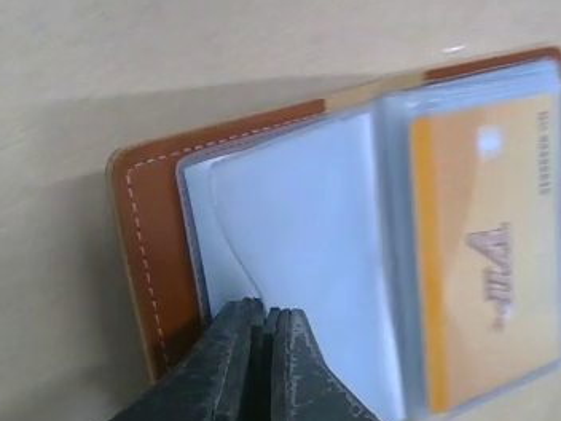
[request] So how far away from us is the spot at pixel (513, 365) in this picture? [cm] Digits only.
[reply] 20.6
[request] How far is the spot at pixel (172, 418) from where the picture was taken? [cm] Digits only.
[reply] 8.3
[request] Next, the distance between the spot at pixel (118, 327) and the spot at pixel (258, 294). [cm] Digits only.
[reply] 3.4
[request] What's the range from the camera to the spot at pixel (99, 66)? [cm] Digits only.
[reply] 14.8
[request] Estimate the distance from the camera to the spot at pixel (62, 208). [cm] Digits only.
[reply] 14.9
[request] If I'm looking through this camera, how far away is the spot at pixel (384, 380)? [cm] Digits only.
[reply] 18.6
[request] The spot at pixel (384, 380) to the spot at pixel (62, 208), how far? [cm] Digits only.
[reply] 9.5
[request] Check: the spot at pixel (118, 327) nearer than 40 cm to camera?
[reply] yes
